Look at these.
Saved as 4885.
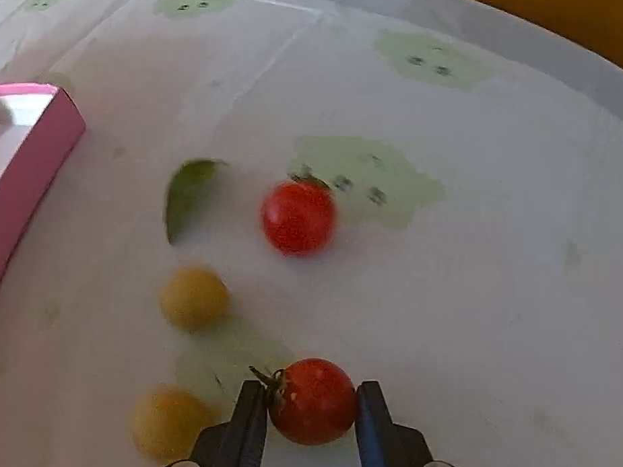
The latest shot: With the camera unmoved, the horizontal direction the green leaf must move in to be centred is right.
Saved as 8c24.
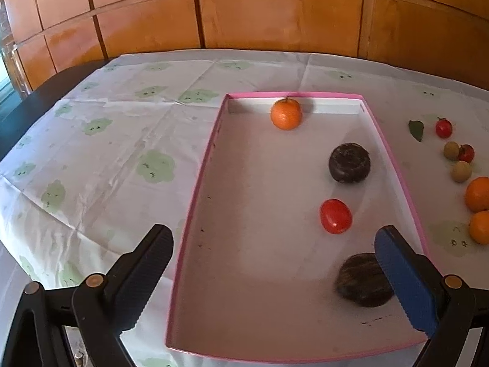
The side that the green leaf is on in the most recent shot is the right.
